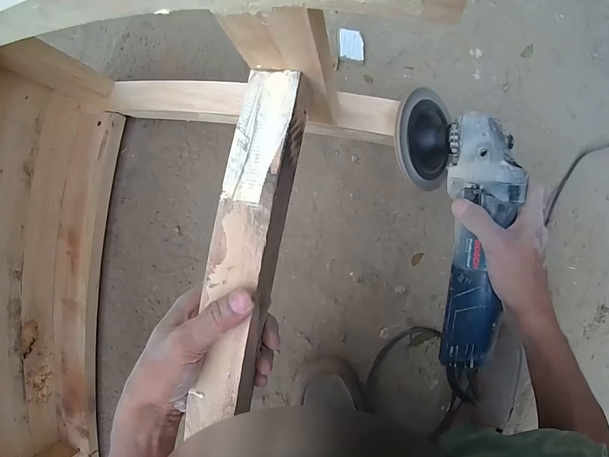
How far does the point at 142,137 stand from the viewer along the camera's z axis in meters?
0.476

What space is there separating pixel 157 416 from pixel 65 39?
1.950 feet

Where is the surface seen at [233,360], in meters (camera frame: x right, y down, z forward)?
(-0.050, 0.093, 0.242)

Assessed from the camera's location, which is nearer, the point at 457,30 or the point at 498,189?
the point at 498,189

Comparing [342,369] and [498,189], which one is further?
[342,369]

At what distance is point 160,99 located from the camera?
0.401 metres

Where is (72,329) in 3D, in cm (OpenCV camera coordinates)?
(-33.3, 14.5, 43.4)

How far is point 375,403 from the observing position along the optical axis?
1.568 ft

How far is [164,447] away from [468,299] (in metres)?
0.312

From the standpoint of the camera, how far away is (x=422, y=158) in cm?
35.4

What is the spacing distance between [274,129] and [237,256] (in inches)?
3.51

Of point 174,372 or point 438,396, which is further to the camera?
point 438,396

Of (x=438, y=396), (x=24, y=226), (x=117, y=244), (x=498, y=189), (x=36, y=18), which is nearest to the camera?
(x=36, y=18)

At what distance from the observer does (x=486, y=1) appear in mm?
553

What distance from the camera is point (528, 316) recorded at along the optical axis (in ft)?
0.883

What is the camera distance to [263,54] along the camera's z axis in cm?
21.8

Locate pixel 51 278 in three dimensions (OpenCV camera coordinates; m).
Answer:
(-0.366, 0.071, 0.435)

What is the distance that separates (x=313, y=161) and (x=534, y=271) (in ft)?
1.062

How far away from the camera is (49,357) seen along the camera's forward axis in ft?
1.422

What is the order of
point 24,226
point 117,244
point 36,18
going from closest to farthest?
point 36,18 → point 24,226 → point 117,244

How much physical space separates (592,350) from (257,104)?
2.462 ft

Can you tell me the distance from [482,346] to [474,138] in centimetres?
20.3

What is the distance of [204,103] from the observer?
0.392 metres
